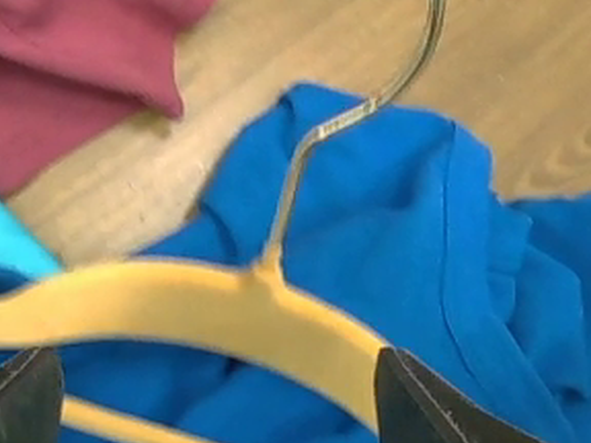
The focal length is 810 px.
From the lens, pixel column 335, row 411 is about 0.308 meters away.
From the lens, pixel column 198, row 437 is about 0.289 meters away.
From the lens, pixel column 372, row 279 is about 0.314 meters away.
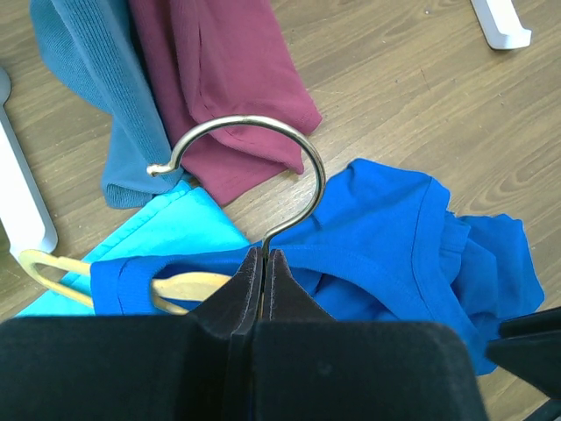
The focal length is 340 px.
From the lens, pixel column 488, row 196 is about 0.359 meters away.
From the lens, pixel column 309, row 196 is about 0.342 meters away.
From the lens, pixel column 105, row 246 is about 0.292 meters away.
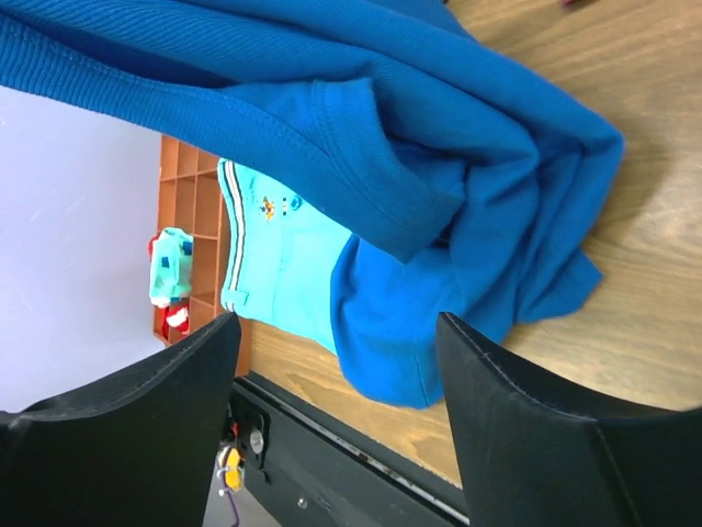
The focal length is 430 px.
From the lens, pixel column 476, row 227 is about 0.225 meters away.
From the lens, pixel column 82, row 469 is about 0.065 meters away.
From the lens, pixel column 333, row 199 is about 0.190 meters away.
